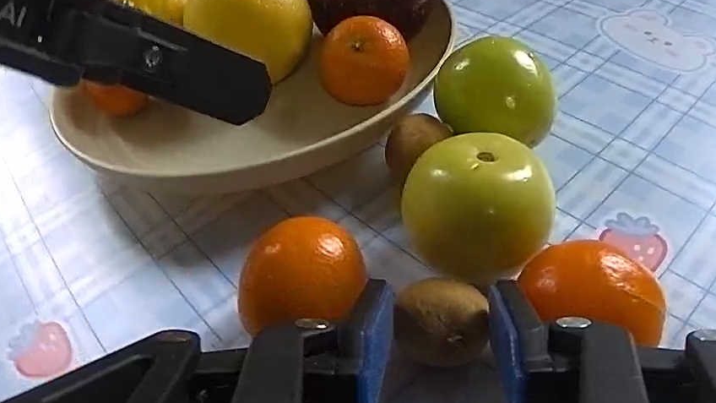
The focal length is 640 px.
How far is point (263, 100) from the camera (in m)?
0.165
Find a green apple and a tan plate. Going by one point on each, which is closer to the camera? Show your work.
Green apple: pixel (493, 84), depth ~ 22.6 cm
Tan plate: pixel (160, 149), depth ~ 25.9 cm
Depths: 22.6 < 25.9
Closer to the camera: green apple
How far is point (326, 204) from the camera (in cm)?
23.3
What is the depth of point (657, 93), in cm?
28.0
